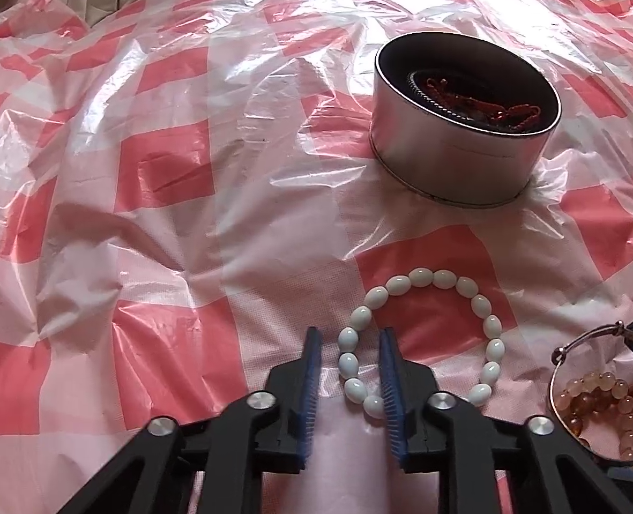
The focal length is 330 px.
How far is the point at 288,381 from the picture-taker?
3.50 inches

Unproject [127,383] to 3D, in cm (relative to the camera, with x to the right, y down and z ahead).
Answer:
(-7.6, 4.9, 10.9)

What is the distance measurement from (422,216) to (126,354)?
141 mm

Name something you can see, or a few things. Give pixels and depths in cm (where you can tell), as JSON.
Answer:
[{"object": "checked plastic sheet", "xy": [134, 147], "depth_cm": 16.4}, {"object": "white bead bracelet", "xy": [456, 281]}]

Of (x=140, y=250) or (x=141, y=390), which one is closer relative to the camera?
(x=141, y=390)

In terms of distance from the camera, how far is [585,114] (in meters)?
0.167

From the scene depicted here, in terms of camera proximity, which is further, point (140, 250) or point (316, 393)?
point (140, 250)

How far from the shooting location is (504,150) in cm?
11.4

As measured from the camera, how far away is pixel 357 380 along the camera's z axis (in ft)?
0.367

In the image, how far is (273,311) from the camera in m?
0.130

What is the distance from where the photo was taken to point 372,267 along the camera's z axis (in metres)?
0.131

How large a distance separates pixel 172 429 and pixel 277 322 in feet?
0.216

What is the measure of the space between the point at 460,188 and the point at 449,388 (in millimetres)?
88

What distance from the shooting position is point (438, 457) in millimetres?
64

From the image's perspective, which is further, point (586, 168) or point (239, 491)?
point (586, 168)

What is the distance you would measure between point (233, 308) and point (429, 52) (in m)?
0.173

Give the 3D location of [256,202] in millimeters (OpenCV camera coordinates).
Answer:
(-28, -25, 151)

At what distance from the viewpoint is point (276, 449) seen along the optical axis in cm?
6.6
